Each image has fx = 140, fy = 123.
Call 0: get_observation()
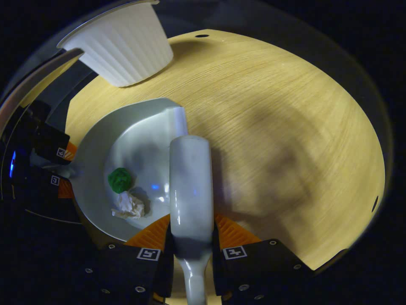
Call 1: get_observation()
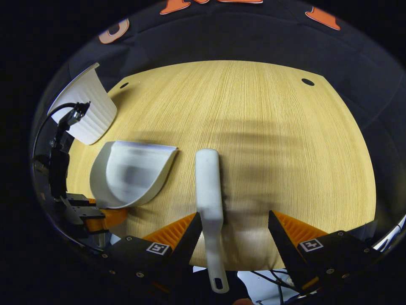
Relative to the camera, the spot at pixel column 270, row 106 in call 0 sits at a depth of 0.152 meters.
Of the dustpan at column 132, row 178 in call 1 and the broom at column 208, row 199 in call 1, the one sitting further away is the dustpan.
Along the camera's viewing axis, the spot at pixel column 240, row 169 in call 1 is 0.214 meters out.
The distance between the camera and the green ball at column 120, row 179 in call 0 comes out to 0.155 meters.
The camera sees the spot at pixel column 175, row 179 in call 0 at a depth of 0.106 meters.
